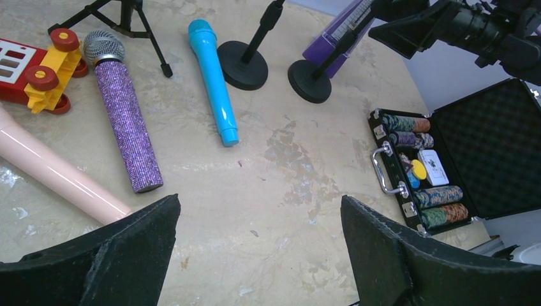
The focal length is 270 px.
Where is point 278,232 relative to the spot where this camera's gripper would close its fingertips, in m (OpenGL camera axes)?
(0.014, -0.097, -0.282)

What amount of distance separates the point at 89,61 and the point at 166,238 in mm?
385

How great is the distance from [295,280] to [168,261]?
323 millimetres

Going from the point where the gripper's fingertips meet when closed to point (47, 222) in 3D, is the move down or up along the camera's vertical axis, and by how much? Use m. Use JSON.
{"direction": "down", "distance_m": 0.050}

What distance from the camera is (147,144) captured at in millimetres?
355

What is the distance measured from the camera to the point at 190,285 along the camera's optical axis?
342 millimetres

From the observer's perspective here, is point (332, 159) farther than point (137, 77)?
Yes

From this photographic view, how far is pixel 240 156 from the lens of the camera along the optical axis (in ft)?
1.488

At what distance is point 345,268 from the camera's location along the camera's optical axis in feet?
1.517

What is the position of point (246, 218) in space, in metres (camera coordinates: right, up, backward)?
(-0.043, -0.095, -0.415)

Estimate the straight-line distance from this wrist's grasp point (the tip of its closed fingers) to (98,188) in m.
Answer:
0.255

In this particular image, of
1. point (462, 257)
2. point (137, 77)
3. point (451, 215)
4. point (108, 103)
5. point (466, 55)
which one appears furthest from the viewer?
point (466, 55)

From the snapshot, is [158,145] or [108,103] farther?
[158,145]

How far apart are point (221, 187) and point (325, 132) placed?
10.38 inches

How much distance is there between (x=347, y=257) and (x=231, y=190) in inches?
9.20

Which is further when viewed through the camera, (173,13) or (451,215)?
(451,215)

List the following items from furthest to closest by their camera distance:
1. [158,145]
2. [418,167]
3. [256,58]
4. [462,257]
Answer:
[418,167], [256,58], [158,145], [462,257]

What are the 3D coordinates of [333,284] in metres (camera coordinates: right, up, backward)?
(0.094, -0.208, -0.438)

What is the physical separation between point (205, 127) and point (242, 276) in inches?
9.14

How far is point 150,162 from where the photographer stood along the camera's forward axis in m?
0.347

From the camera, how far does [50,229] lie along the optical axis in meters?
0.299

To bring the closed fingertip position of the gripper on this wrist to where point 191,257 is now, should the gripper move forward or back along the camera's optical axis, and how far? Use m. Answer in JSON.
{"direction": "forward", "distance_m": 0.207}

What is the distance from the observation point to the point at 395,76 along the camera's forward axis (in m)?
0.834

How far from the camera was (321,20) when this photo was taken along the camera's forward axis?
0.762m

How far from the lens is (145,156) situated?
1.133ft

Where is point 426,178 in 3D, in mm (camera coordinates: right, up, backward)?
(362, -54, -650)

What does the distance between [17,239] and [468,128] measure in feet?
2.885
